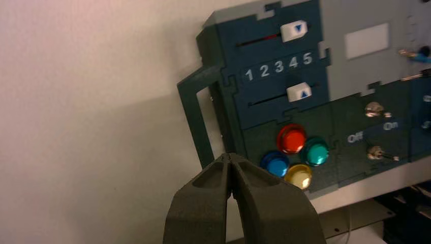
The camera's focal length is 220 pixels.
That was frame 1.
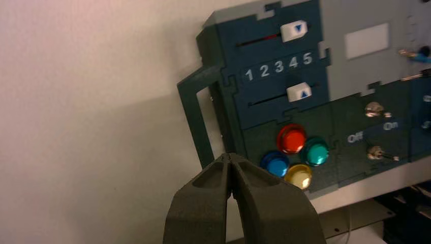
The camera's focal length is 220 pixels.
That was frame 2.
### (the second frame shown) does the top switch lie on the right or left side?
Right

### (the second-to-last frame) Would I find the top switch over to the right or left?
Right

